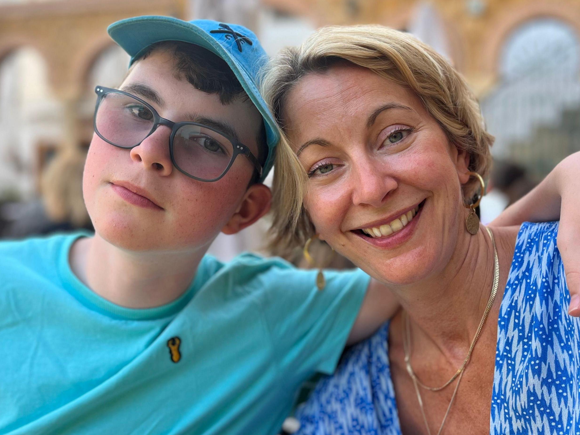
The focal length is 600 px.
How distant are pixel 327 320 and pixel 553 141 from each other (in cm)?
933

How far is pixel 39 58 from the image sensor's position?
15358 millimetres

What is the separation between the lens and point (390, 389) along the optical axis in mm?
1509

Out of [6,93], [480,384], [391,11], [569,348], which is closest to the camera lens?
[569,348]

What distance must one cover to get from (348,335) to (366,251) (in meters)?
0.39

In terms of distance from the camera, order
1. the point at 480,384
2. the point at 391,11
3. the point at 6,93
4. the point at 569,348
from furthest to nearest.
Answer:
the point at 6,93, the point at 391,11, the point at 480,384, the point at 569,348

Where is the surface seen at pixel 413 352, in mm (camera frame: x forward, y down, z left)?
(1568, 355, -325)

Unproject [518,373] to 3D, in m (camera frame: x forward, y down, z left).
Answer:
(1.21, 0.31, -0.46)

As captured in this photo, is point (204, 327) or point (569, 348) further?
point (204, 327)

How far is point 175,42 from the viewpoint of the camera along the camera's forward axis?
1383 millimetres

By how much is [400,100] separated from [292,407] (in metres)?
0.89

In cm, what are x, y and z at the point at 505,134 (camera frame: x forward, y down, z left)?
(1025, -142, -367)

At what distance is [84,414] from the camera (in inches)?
52.5

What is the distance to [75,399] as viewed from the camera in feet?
4.37

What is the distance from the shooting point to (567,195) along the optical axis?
1.23m

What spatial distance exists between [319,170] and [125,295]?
1.85 feet

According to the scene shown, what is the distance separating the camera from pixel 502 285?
1394 mm

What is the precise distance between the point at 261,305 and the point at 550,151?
9.30 meters

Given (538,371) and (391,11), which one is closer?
(538,371)

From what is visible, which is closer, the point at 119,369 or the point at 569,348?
the point at 569,348

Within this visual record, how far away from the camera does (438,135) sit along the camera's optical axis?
1330mm

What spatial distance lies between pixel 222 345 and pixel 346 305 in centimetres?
37

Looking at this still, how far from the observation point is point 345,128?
4.22ft
